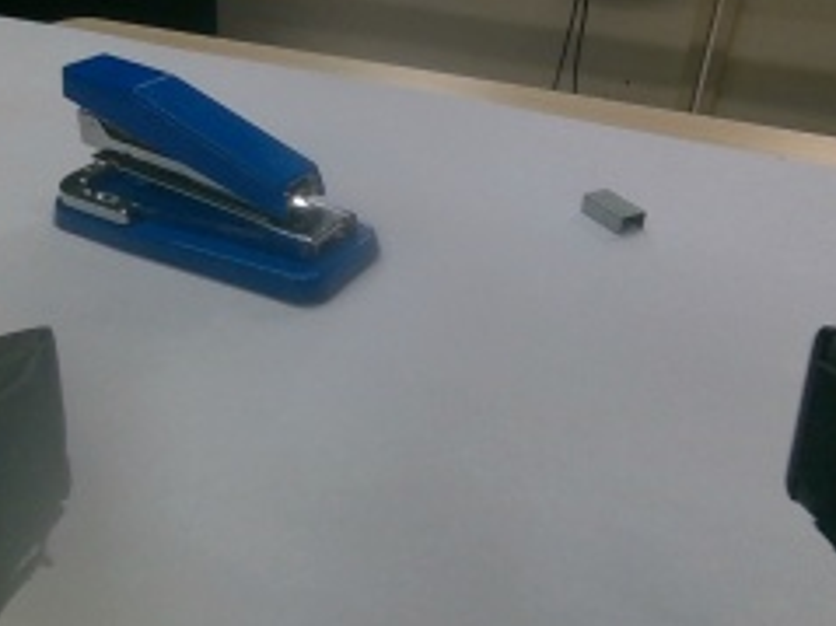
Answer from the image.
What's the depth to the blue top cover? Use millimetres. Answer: 274
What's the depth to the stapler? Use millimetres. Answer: 284
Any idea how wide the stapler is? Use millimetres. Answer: 59
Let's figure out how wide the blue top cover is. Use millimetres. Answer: 25
